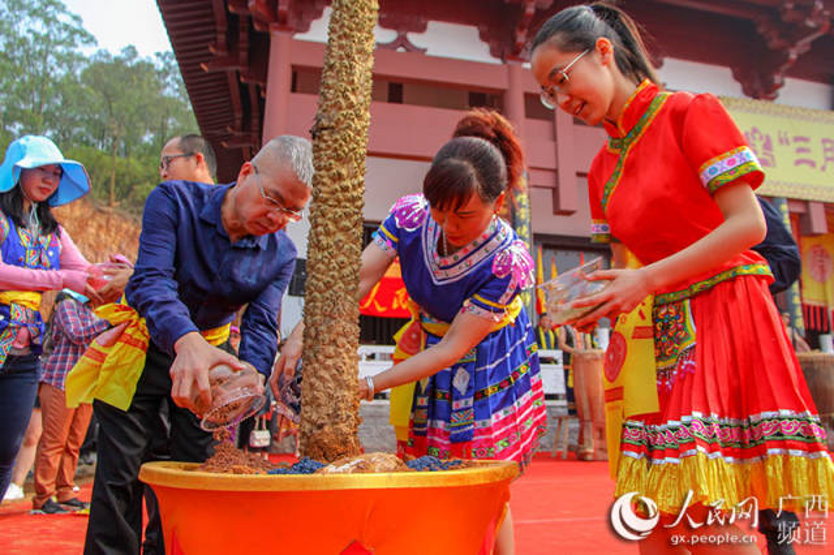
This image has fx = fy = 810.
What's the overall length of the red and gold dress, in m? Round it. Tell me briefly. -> It's about 1.0 m long.
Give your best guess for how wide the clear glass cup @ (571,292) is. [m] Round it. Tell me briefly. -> 0.1 m wide.
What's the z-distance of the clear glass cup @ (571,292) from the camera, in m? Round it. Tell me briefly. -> Somewhere near 1.7 m.
